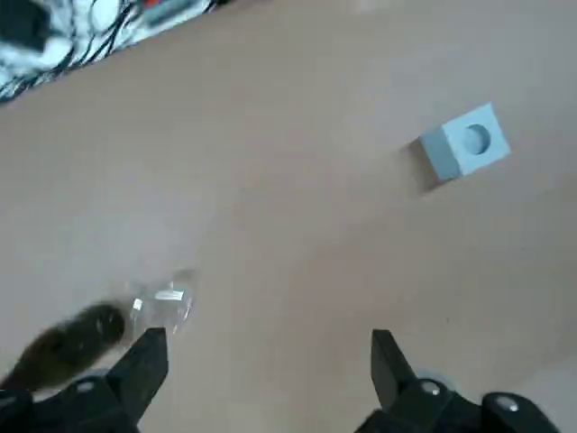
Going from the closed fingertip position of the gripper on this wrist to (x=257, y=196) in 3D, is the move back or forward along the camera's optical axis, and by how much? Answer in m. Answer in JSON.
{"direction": "forward", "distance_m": 0.467}

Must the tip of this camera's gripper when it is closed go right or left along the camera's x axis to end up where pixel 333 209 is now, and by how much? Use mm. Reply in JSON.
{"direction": "right", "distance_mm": 86}

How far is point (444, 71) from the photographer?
63.5 centimetres

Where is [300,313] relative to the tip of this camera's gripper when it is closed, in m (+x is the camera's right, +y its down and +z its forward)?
(0.027, 0.116, 0.477)

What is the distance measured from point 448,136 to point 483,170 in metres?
0.144

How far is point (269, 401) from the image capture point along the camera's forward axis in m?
0.635

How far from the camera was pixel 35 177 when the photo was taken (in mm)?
602

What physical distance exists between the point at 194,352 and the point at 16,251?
1.167 feet

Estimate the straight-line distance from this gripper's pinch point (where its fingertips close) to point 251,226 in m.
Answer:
0.474

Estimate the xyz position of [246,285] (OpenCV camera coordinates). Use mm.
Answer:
(-78, 115, 627)

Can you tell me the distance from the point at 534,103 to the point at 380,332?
28.12 inches

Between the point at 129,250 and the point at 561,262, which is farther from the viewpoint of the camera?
the point at 561,262

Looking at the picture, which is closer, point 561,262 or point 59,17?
point 59,17

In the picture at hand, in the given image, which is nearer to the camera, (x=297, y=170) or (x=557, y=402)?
(x=297, y=170)

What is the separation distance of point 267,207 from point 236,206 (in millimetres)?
54

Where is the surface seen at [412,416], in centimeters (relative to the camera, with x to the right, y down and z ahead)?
(2.9, 4.6, 8.3)

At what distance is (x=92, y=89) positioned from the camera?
60.2cm

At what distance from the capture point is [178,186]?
24.23 inches

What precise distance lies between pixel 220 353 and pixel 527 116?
71.5 centimetres

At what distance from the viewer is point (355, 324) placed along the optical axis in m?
0.639

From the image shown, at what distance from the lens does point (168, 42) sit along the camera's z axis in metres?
0.607

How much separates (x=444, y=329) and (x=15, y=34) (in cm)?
91.3

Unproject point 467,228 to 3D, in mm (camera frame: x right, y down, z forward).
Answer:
(329, 13, 646)

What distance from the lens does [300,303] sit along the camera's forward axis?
0.633 meters

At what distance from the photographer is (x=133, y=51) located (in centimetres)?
60.4
